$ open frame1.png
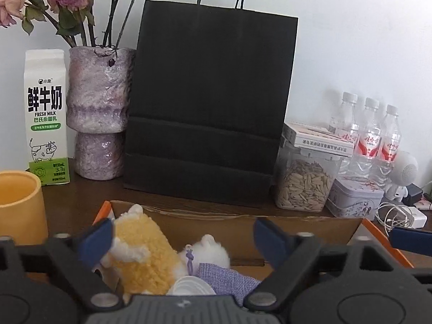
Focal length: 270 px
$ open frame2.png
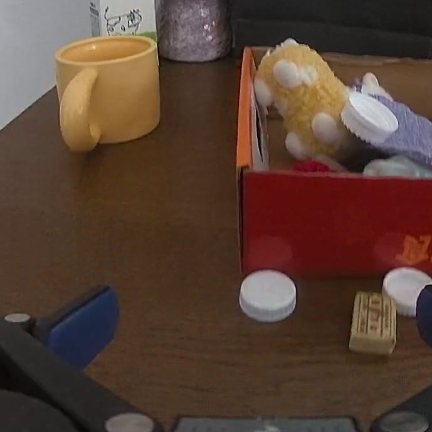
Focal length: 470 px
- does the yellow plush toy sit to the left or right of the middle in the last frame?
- right
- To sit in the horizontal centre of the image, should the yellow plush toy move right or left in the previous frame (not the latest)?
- right
